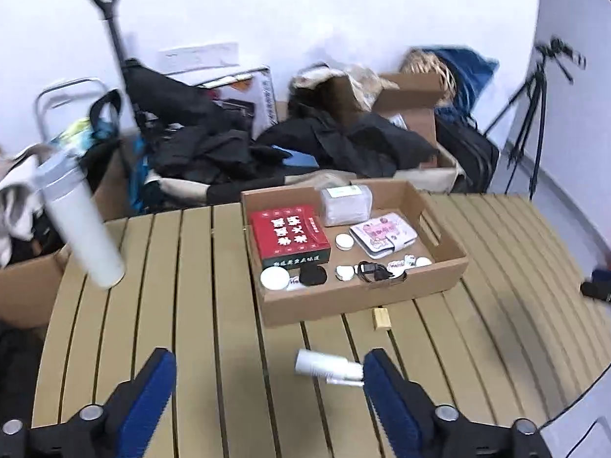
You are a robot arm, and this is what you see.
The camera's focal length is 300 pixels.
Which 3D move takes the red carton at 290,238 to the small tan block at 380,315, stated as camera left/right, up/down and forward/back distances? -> right by 4.7 inches, then down by 4.3 inches, then back by 2.4 inches
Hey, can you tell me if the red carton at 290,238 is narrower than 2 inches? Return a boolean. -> false
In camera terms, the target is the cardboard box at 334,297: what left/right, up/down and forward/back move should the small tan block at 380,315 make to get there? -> left by 2.8 inches, then up by 1.1 inches, then back by 1.0 inches
